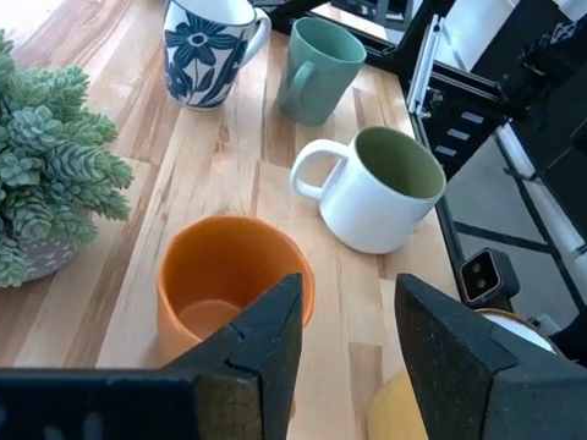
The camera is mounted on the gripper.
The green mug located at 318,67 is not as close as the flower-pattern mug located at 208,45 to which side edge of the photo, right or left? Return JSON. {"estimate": "left"}
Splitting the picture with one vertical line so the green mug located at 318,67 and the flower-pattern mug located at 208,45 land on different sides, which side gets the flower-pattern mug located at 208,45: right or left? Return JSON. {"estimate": "left"}
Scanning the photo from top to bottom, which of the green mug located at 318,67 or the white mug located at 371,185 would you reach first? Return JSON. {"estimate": "the green mug"}
